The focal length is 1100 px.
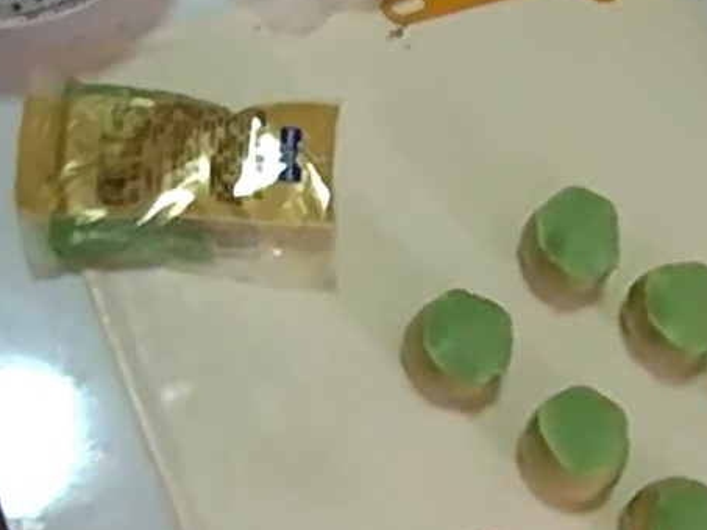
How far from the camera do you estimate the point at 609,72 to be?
56.1 centimetres

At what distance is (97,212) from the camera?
1.489ft

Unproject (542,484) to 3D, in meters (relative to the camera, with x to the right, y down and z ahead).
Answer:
(0.073, 0.086, 0.464)

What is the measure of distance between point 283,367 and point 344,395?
28 mm

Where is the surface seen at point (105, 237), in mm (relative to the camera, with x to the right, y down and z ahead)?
(-105, -11, 457)

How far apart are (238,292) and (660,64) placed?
244mm

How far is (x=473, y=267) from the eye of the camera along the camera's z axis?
0.507 meters

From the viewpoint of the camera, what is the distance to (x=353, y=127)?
1.697 ft

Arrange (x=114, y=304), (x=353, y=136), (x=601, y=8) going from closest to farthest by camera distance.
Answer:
(x=114, y=304) → (x=353, y=136) → (x=601, y=8)

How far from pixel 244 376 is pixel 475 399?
0.096 meters

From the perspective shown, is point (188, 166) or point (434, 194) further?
point (434, 194)

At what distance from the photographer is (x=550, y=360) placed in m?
0.498

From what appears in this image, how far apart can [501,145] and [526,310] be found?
85mm

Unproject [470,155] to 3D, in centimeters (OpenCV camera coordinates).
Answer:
(5.4, -5.3, 53.3)

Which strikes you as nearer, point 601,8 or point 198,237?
point 198,237

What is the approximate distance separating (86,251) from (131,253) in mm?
19

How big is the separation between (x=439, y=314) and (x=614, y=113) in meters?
0.160

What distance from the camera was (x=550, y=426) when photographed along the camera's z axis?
45.9 cm

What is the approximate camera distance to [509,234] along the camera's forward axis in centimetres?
52.1

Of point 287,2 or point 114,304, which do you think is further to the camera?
point 287,2

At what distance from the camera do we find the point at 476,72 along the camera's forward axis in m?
0.548

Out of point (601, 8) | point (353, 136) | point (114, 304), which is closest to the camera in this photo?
point (114, 304)

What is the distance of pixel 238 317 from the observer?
475 mm
